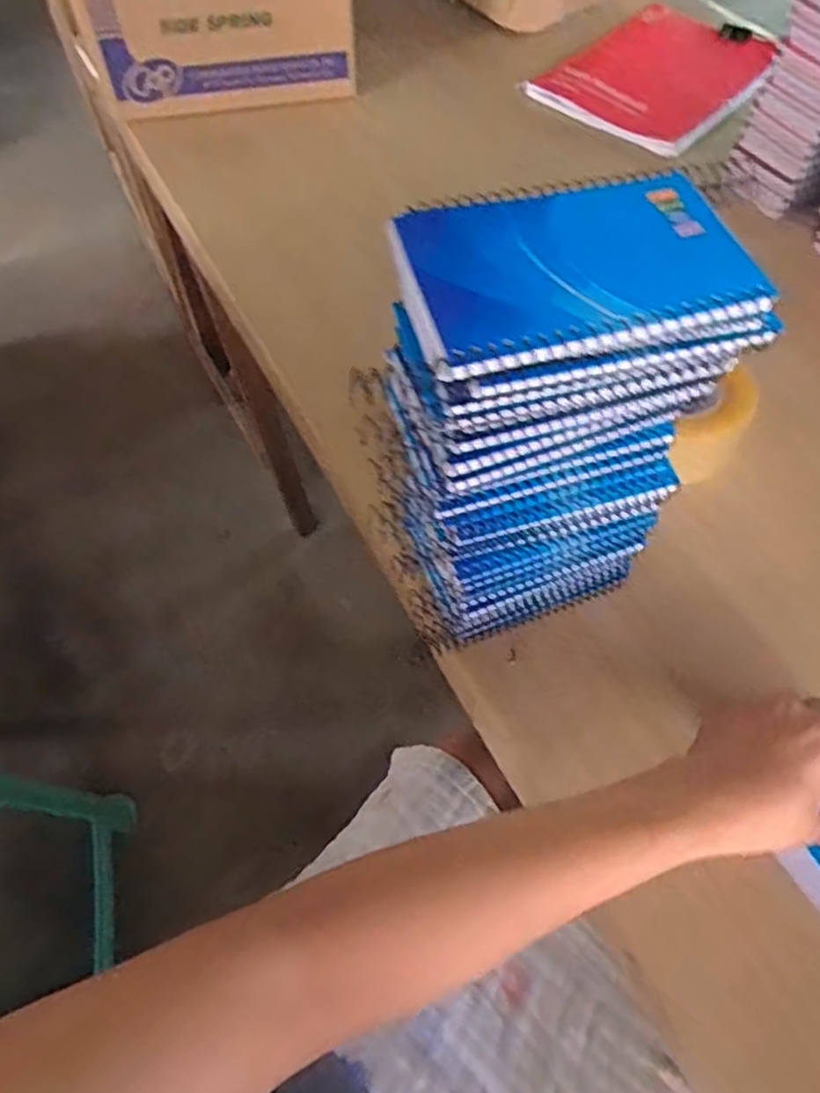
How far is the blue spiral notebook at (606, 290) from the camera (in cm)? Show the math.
Edge pixels: (402, 305), (739, 241)
True span: about 13.4 cm
Span in pixels = sqrt((739 - 402)^2 + (305 - 241)^2) = 343 px
Focal length: about 690 px
Distance from the camera = focal length * true span / span in pixels = 690 * 13.4 / 343 = 27.0 cm
